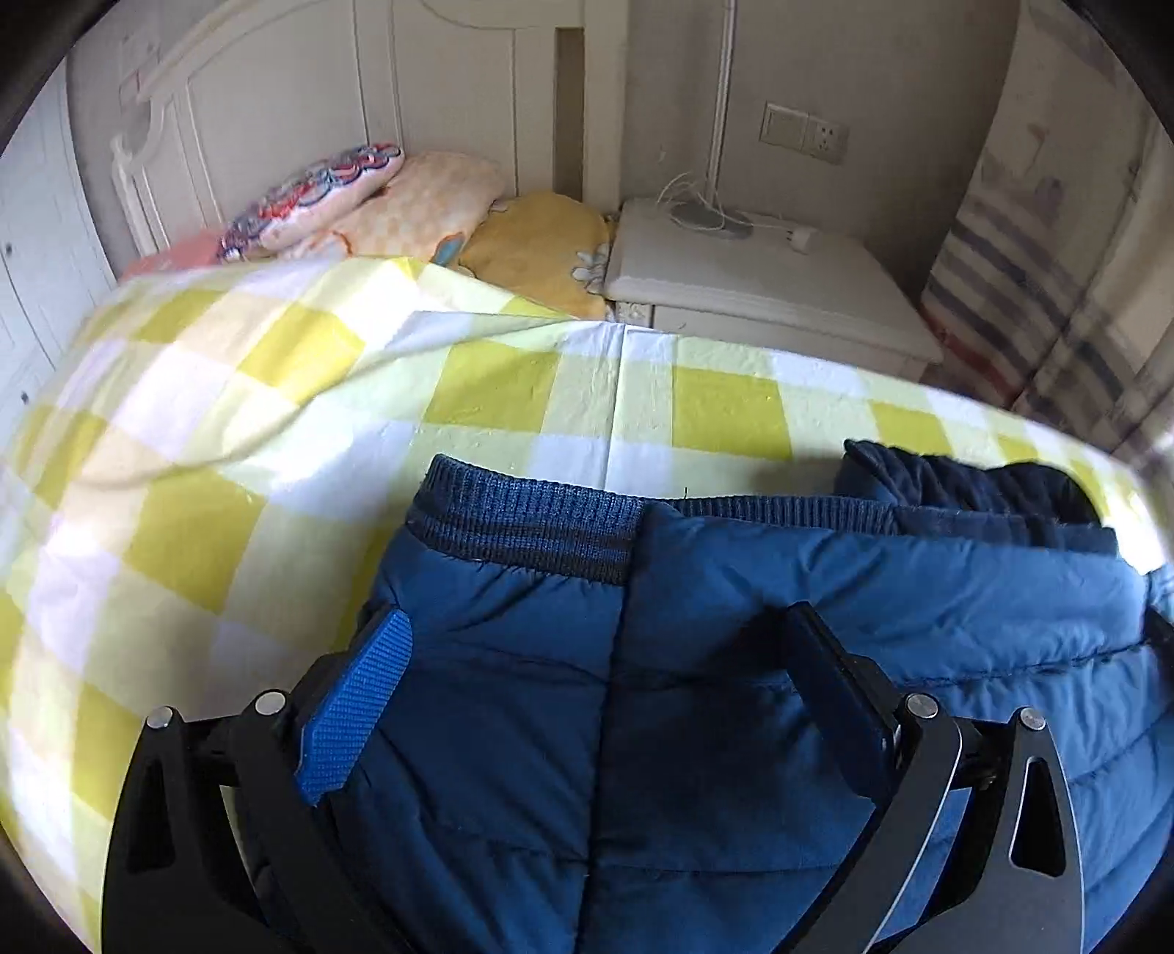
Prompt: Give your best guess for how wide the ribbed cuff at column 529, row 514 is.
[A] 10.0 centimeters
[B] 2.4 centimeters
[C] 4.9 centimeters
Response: B

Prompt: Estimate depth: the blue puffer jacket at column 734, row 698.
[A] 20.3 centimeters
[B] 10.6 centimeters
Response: B

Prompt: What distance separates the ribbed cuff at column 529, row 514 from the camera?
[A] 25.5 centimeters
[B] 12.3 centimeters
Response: B

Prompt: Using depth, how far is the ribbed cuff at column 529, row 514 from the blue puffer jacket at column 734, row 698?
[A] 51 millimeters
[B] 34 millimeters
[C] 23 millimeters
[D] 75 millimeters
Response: D

